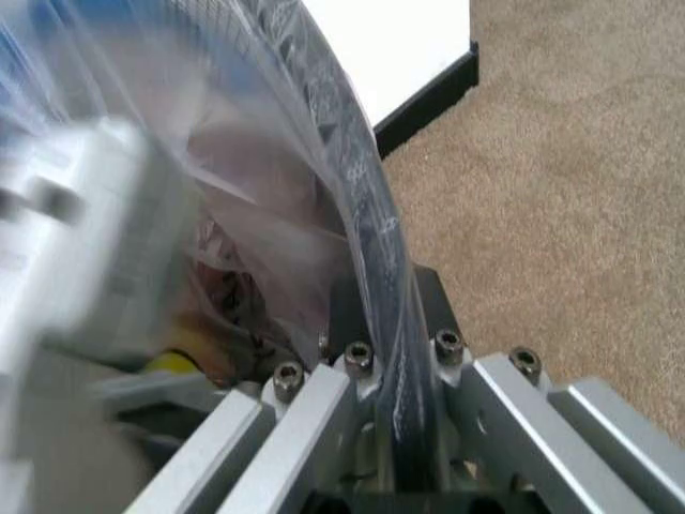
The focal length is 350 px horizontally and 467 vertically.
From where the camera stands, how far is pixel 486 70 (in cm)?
56.3

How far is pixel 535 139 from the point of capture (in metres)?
0.481

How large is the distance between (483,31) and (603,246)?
358 millimetres

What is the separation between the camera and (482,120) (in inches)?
20.69

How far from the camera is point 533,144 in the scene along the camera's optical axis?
1.570 feet

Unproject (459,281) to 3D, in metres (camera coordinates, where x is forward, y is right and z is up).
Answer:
(0.439, 0.153, -0.020)

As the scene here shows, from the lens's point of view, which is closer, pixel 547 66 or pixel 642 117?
pixel 642 117

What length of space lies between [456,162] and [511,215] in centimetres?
10.4

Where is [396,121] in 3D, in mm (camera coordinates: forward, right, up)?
(530, 89, 159)

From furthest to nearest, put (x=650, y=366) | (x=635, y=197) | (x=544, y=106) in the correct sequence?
1. (x=544, y=106)
2. (x=635, y=197)
3. (x=650, y=366)

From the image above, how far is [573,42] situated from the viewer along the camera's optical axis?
523 millimetres

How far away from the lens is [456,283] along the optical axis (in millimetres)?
440

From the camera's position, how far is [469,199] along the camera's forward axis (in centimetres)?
48.0

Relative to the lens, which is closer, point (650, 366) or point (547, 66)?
point (650, 366)

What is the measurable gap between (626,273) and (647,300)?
0.090ft

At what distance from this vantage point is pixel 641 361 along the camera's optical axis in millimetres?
336

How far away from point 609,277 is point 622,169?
0.382 feet
